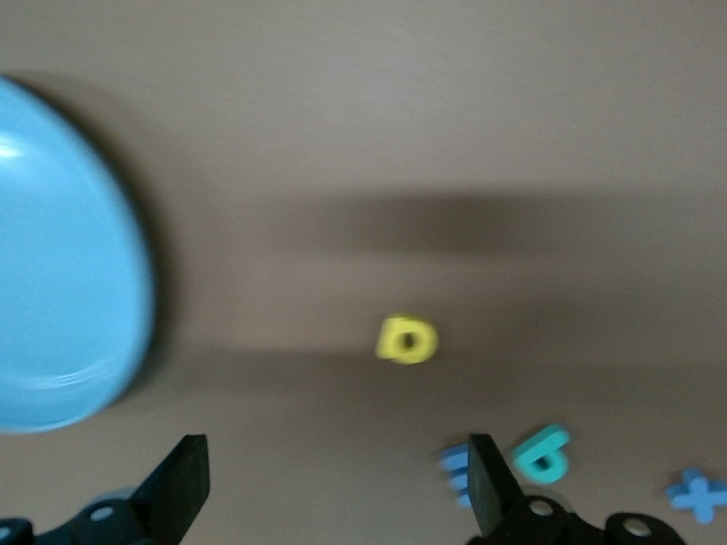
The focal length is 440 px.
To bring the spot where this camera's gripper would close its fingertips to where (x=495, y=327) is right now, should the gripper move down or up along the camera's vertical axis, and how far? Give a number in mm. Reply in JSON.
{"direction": "up", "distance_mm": 37}

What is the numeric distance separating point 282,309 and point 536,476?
0.166m

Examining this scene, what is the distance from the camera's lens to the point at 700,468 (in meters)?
0.233

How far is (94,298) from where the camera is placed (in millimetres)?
237

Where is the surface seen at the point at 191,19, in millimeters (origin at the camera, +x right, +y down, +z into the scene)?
(-80, -118, 199)

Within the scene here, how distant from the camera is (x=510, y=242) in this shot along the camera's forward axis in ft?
0.695

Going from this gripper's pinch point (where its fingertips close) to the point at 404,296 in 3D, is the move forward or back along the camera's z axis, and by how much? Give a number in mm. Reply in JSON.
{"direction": "forward", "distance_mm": 62}

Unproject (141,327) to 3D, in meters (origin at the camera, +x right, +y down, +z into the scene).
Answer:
(-0.116, 0.026, 0.226)

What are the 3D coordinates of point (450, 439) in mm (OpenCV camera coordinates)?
(47, 91, 247)

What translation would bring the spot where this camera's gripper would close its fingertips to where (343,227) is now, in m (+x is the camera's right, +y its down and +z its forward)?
(-0.001, -0.087, 0.055)

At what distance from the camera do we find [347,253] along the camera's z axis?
0.223 metres

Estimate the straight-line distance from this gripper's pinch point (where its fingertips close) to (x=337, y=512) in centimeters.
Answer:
13.5

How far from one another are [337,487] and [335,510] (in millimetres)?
17

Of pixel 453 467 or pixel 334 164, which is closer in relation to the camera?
pixel 334 164

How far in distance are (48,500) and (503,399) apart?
12.09 inches

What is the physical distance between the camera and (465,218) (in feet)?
0.693

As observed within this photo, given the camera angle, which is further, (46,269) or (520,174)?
(46,269)

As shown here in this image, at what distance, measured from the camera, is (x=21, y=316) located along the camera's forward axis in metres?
0.249

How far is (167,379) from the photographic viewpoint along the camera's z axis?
0.257m

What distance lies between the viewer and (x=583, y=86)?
188 millimetres

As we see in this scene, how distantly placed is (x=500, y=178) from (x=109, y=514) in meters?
0.189

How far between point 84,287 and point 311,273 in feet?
0.411

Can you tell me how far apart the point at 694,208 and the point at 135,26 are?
0.884 ft

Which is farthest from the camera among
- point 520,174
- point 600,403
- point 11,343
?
point 11,343

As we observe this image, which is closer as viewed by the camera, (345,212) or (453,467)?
(345,212)

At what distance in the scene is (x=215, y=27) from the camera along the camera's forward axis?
0.199 metres

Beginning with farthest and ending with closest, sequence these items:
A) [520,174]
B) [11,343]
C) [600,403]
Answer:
1. [11,343]
2. [600,403]
3. [520,174]
